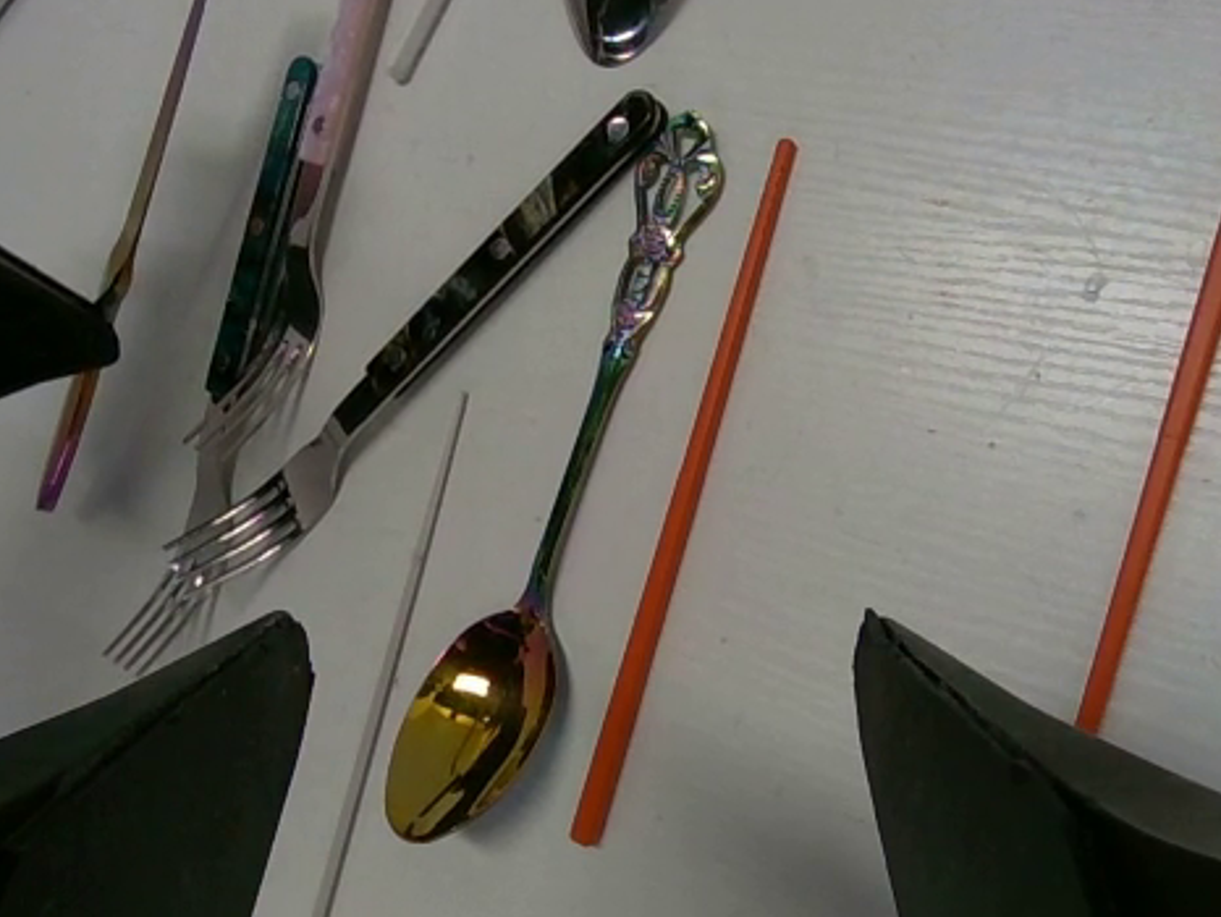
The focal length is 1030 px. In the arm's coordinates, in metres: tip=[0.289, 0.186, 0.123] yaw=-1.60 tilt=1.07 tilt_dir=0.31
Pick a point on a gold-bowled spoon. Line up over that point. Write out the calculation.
Gold-bowled spoon: pixel (480, 711)
Spot straight below the gripper: (838, 628)
Offset right in the picture ≈ -0.088 m
Offset up in the picture ≈ -0.023 m
Picture right, in the arm's axes = (cos(yaw), sin(yaw)) = (cos(-1.60), sin(-1.60)) = (-0.029, -1.000)
Picture up, in the arm's axes = (-sin(yaw), cos(yaw)) = (1.000, -0.029)
Move = offset right · picture right + offset up · picture up = -0.088 · (-0.029, -1.000) + (-0.023) · (1.000, -0.029) = (-0.020, 0.089) m
New position = tip + move = (0.289, 0.186) + (-0.020, 0.089) = (0.269, 0.275) m
Distance to move = √((-0.020)² + 0.089²) = 0.091 m
Already lined up (within 0.02 m)? 0.091 ≥ 0.02, so no
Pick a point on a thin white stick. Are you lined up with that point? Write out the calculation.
Thin white stick: pixel (404, 56)
Spot straight below the gripper: (838, 628)
Offset right in the picture ≈ -0.134 m
Offset up in the picture ≈ 0.174 m
Picture right, in the arm's axes = (cos(yaw), sin(yaw)) = (cos(-1.60), sin(-1.60)) = (-0.029, -1.000)
Picture up, in the arm's axes = (-sin(yaw), cos(yaw)) = (1.000, -0.029)
Move = offset right · picture right + offset up · picture up = -0.134 · (-0.029, -1.000) + 0.174 · (1.000, -0.029) = (0.178, 0.129) m
New position = tip + move = (0.289, 0.186) + (0.178, 0.129) = (0.467, 0.315) m
Distance to move = √(0.178² + 0.129²) = 0.220 m
Lined up (within 0.02 m)? 0.220 ≥ 0.02, so no
